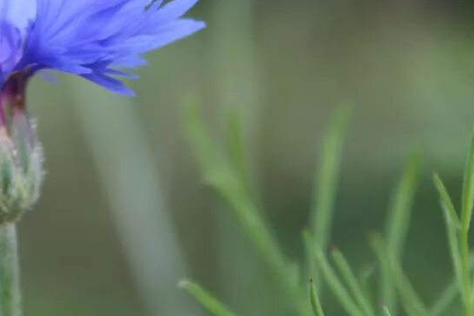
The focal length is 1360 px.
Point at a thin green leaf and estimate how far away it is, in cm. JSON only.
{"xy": [328, 181], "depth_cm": 16.8}
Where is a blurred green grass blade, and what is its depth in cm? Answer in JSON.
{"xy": [242, 207], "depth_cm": 15.2}
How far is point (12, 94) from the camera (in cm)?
16.0
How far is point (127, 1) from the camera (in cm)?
14.7
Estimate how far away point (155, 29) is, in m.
0.151
